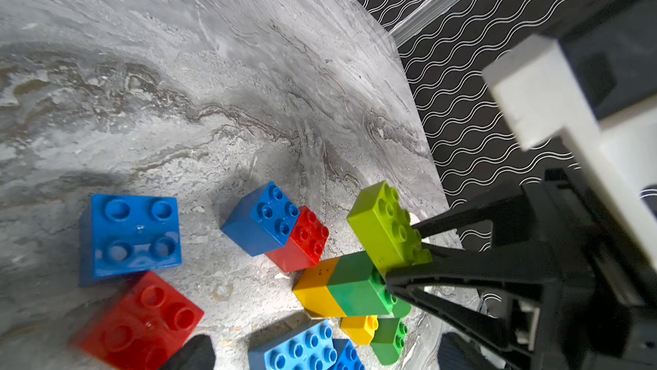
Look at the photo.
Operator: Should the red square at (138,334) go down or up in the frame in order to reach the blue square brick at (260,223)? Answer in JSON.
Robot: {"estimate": "up"}
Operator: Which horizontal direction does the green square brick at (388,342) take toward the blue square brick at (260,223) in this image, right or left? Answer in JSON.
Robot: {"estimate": "left"}
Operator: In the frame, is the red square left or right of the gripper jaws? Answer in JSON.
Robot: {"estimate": "left"}
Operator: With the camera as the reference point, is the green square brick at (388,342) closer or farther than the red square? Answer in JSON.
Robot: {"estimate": "farther"}
